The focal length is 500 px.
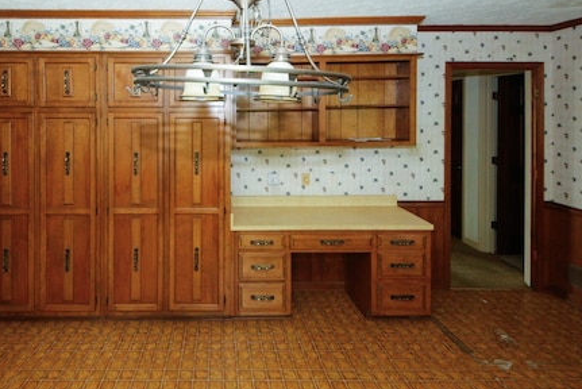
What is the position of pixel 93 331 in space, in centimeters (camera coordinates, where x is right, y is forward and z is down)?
(-145, 356, 101)

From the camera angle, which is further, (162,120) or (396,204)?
(396,204)

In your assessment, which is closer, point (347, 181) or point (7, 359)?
point (7, 359)

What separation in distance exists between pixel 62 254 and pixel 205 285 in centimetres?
113

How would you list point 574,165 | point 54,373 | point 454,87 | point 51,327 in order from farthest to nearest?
point 454,87, point 574,165, point 51,327, point 54,373

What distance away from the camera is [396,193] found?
184 inches

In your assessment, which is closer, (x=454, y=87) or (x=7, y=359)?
(x=7, y=359)

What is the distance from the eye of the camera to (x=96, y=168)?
371 centimetres

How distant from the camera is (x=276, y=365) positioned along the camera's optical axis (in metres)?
3.16

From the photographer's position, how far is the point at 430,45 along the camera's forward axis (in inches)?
183

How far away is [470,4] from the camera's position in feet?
12.5

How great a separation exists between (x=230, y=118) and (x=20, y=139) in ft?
5.21

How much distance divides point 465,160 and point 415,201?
8.59 ft

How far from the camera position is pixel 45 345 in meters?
3.30

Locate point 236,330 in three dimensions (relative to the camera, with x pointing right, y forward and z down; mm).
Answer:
(-404, 3703, 1004)

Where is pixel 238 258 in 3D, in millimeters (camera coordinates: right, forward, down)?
(-410, 3861, 494)

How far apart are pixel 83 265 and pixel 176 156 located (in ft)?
3.65

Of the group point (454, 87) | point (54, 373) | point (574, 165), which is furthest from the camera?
point (454, 87)

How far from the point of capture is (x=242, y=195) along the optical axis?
4483 millimetres

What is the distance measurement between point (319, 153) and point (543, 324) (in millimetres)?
2187

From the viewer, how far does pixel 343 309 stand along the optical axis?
4.17 meters

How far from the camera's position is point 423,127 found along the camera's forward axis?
15.3ft

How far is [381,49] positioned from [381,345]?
2.28 metres
